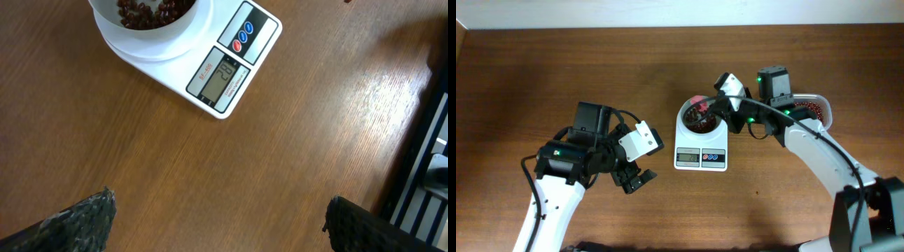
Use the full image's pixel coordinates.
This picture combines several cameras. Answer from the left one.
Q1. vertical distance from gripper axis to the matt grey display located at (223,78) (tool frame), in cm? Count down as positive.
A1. -0.2

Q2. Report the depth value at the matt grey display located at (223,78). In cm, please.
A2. 28.2

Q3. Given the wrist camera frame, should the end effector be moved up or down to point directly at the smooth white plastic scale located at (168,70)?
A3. up

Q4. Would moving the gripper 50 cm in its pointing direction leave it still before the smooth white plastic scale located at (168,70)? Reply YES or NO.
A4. NO

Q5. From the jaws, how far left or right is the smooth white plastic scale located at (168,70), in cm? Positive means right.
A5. -6.7

